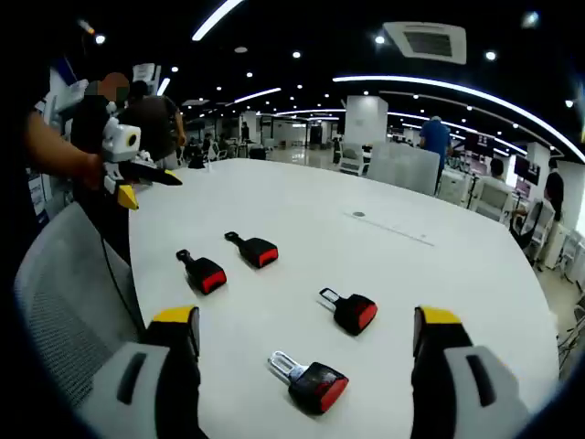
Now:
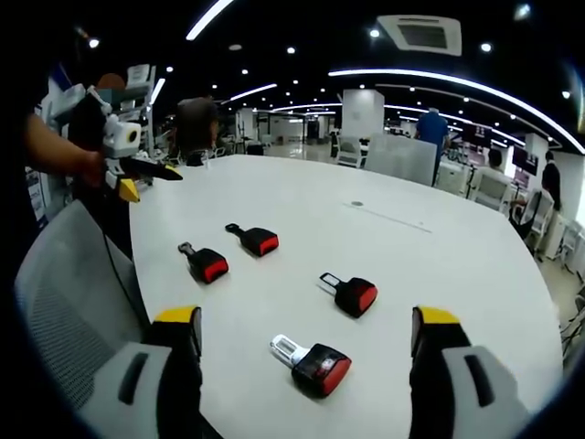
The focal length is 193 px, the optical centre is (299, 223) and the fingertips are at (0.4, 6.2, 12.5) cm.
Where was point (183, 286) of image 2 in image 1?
[180, 295]
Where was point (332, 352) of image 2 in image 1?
[329, 371]
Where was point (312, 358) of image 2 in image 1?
[309, 376]
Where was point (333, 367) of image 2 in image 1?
[331, 385]
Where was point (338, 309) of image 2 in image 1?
[337, 326]
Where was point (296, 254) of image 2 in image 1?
[296, 266]
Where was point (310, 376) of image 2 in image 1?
[307, 394]
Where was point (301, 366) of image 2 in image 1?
[298, 384]
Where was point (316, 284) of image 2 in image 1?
[316, 300]
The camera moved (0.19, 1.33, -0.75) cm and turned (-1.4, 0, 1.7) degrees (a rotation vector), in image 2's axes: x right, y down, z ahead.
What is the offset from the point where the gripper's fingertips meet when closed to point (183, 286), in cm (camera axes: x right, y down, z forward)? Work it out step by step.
Same point in image 1: (180, 295)
Lens distortion: too large to triangulate
Estimated depth: about 26.4 cm
Right of the camera: about -19.1 cm
Down from the camera: about 10.4 cm
From the fingertips = (right, down, depth) - fingertips = (-19.1, 10.4, 26.4) - (0.4, 6.2, 12.5) = (-19.5, 4.2, 13.9) cm
Would closing now pinch that exact spot? no
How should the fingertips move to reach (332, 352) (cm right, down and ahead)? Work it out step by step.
Same point in image 1: (329, 371)
Lens distortion: too large to triangulate
Estimated depth: about 15.9 cm
Right of the camera: about 3.3 cm
Down from the camera: about 12.8 cm
From the fingertips = (right, down, depth) - fingertips = (3.3, 12.8, 15.9) - (0.4, 6.2, 12.5) = (2.9, 6.6, 3.4) cm
Would closing now pinch that exact spot? no
